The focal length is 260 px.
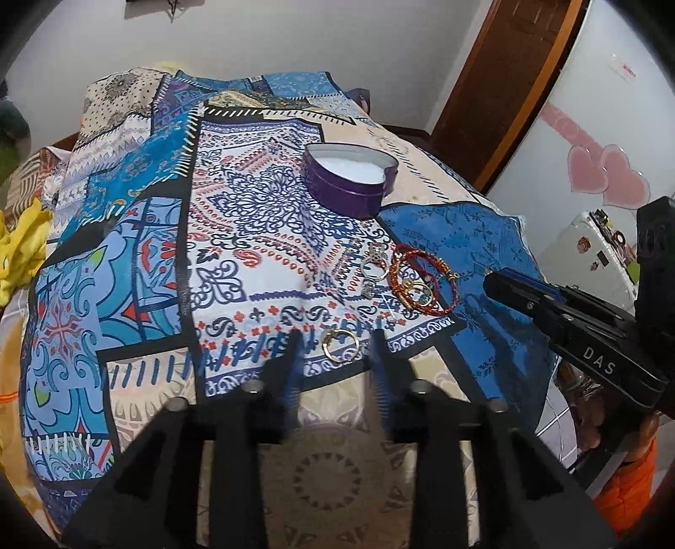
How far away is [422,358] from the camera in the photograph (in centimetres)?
14.7

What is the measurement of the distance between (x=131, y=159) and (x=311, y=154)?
19.8 centimetres

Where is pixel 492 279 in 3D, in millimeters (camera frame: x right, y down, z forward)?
(102, 5, 150)

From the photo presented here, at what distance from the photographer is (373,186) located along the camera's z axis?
206mm

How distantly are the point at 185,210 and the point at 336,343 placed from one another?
5.57 inches

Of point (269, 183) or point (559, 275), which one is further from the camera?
point (559, 275)

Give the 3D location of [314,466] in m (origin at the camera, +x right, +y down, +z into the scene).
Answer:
(-0.010, 0.085, 0.090)

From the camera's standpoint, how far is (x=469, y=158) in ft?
5.531

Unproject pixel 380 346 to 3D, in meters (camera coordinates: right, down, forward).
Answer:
(0.019, 0.034, 0.112)

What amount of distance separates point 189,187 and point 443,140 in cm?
222.9

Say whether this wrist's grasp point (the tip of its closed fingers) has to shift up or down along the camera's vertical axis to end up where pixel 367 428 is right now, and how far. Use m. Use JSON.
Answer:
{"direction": "down", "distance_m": 0.039}

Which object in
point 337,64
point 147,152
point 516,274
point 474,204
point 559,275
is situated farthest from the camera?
point 337,64

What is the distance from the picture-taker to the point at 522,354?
0.162m

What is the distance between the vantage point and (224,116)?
0.899 ft

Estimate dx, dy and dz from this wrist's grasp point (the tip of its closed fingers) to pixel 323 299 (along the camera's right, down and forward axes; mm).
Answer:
(-8, -19, 21)

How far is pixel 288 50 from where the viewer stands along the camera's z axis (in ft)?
3.338

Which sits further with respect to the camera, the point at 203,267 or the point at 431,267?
the point at 431,267

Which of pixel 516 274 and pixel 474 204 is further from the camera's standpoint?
pixel 474 204

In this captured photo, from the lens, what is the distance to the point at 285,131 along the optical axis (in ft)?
0.937

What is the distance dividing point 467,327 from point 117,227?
0.821 feet

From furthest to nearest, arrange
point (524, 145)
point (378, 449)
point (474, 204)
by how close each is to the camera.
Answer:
point (524, 145), point (474, 204), point (378, 449)

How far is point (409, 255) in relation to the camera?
0.206 meters

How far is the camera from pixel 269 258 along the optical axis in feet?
0.483

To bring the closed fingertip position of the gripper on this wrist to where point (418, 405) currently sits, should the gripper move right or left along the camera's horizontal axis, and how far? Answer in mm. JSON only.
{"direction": "right", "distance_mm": 26}

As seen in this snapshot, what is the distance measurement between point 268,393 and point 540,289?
0.160 metres

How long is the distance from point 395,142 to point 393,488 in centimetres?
42.1

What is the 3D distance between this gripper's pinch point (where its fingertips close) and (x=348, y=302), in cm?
4.0
